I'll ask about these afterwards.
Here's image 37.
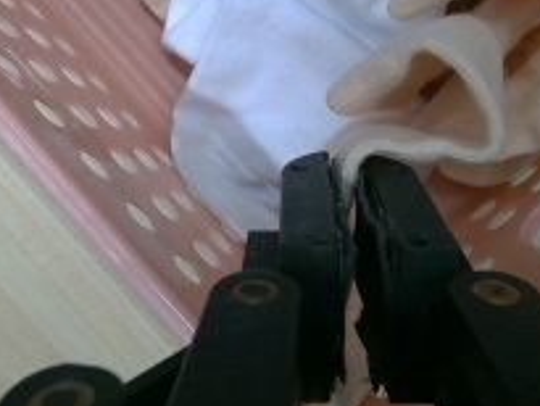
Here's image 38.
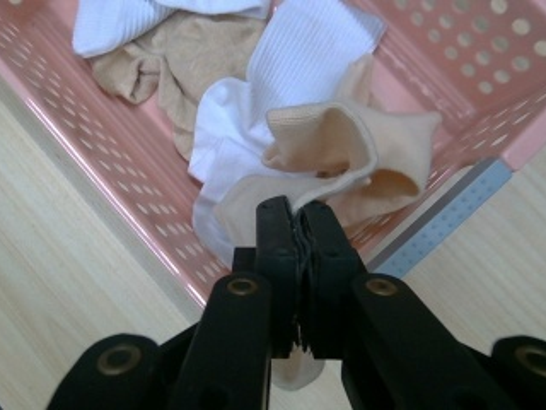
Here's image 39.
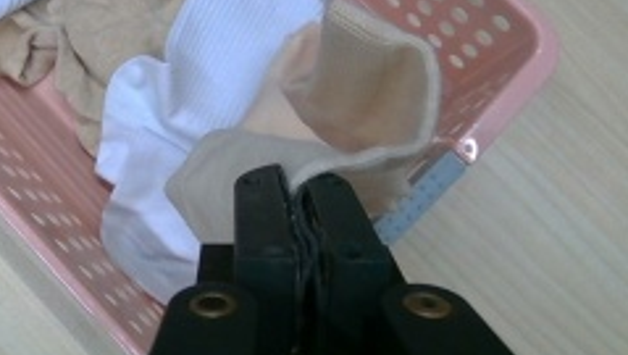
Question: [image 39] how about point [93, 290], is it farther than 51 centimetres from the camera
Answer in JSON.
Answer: {"result": false}

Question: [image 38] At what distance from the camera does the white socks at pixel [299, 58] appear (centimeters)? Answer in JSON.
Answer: {"result_cm": 24.0}

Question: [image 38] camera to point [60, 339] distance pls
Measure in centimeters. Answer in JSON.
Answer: {"result_cm": 25.2}

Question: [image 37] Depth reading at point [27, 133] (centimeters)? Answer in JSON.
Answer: {"result_cm": 11.3}

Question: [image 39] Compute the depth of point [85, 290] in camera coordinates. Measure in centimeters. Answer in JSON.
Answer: {"result_cm": 21.0}

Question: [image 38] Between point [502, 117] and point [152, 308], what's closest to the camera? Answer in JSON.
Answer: {"result": "point [502, 117]"}

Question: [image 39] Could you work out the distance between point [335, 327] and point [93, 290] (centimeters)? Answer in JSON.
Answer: {"result_cm": 16.4}

